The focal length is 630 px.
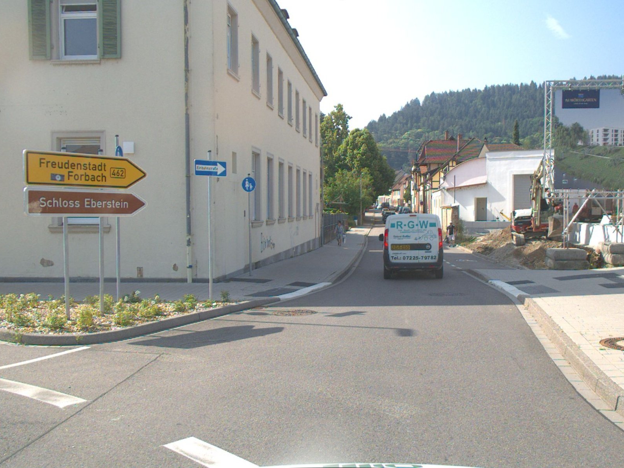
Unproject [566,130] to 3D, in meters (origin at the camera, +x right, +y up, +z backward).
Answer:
(8.12, 3.13, -19.74)

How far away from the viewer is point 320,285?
16.1 m

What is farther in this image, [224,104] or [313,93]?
[313,93]

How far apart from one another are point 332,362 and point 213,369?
4.28ft

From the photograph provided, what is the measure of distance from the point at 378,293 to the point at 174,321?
217 inches

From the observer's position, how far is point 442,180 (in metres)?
72.3

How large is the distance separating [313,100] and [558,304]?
89.5 feet

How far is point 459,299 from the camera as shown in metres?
12.7

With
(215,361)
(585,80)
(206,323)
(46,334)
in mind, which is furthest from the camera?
(585,80)

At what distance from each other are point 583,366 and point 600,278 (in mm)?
9030

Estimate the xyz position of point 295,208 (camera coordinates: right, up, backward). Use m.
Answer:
(-0.78, 1.10, -28.94)

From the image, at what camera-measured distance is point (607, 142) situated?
1956 cm

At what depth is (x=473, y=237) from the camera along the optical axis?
4411 centimetres

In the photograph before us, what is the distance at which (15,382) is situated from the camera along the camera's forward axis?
6335 millimetres

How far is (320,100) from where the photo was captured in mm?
39217

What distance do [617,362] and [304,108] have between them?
28.2 meters

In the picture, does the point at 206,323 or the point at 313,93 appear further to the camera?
the point at 313,93

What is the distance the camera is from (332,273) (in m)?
18.8

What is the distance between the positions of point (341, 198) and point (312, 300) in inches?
2594

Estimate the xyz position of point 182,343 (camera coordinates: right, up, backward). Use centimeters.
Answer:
(-168, -136, -828)

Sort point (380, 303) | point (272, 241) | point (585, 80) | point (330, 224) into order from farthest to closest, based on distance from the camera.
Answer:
point (330, 224)
point (272, 241)
point (585, 80)
point (380, 303)

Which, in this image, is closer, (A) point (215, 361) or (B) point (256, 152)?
(A) point (215, 361)

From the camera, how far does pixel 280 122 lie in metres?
25.2
